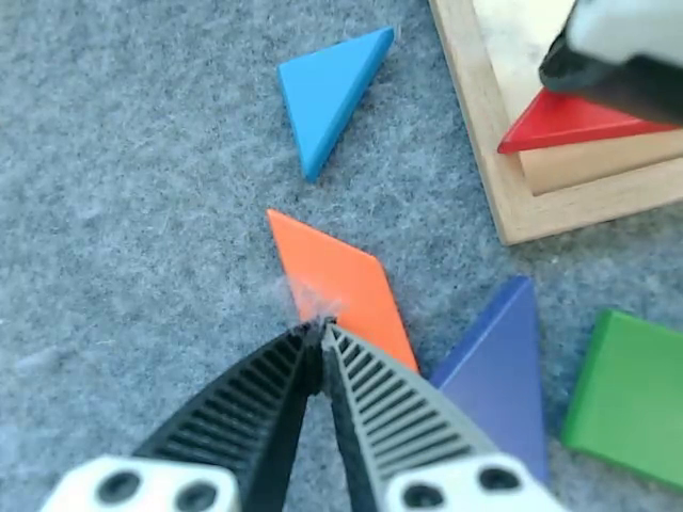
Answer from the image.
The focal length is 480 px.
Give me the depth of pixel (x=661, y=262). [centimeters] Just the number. 12.5
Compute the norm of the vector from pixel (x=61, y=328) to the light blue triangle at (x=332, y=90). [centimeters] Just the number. 10.9
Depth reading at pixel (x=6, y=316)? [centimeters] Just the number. 15.2
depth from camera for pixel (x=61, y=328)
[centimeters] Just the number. 14.9
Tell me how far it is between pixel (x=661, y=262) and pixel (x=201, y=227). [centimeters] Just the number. 12.7
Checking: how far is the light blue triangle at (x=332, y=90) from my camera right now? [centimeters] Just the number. 13.3
